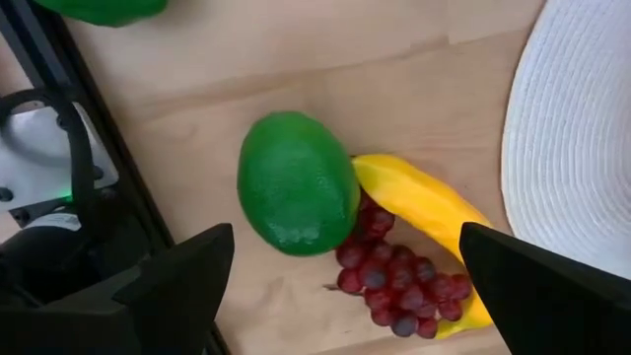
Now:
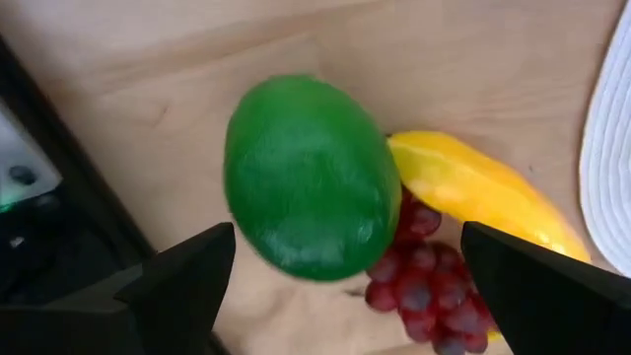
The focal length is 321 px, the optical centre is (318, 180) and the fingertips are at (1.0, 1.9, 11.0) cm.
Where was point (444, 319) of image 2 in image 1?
[397, 300]
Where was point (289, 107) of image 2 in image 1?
[284, 132]
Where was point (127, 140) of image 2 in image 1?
[164, 153]
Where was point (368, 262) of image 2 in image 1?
[335, 241]
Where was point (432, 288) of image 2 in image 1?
[387, 273]
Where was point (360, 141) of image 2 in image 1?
[329, 155]
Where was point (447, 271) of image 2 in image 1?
[399, 262]
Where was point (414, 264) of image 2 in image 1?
[375, 256]
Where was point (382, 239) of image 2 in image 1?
[344, 225]
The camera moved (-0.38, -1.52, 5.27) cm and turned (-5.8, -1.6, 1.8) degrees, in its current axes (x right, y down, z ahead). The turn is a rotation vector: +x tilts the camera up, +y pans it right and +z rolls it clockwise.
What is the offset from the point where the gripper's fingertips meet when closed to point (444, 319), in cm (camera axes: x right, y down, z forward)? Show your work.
In image 1: (397, 300)
Lens distortion: small
Without the rotation = (397, 300) rotated by (5.8, 1.6, -1.8) degrees = (407, 262)
Disparity in y = 262 − 319 = -57 px
Pixels from centre = 262 − 180 = 82 px
Depth = (focal length × move down − pixels from centre × move ahead) / disparity = (321 × (-1.52) − 82 × 5.27) / (-57) = (-487.92 − 432.14) / (-57) = -920.06 / (-57) = 16.1 cm
Right of the camera ≈ 6.4 cm
Down from the camera ≈ 7.1 cm
From the fingertips = (right, down, depth) − fingertips = (6.4, 7.1, 16.1) − (1.0, 1.9, 11.0) = (5.4, 5.2, 5.1) cm
Between the fingers? no
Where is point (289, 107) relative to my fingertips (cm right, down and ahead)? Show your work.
In image 1: (284, 132)
Lens distortion: small
Without the rotation = (284, 132) rotated by (5.8, 1.6, -1.8) degrees = (290, 99)
Disparity in y = 99 − 107 = -8 px, too small to triangulate
Depth ≈ 10.2 cm
Right of the camera = (x − centre x) × depth / focal length = (289 − 318) × 10.2 / 321 = -0.9 cm
Down from the camera = (y − centre y) × depth / focal length = (107 − 180) × 10.2 / 321 = -2.3 cm
From the fingertips = (right, down, depth) − fingertips = (-0.9, -2.3, 10.2) − (1.0, 1.9, 11.0) = (-1.9, -4.2, -0.8) cm
Between the fingers? no
